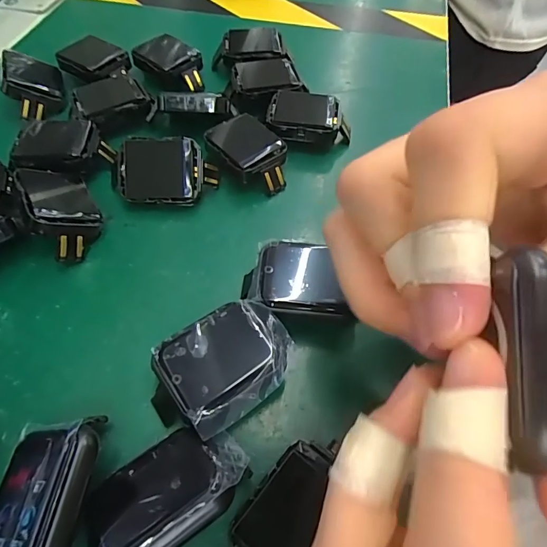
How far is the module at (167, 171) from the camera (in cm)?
20.9
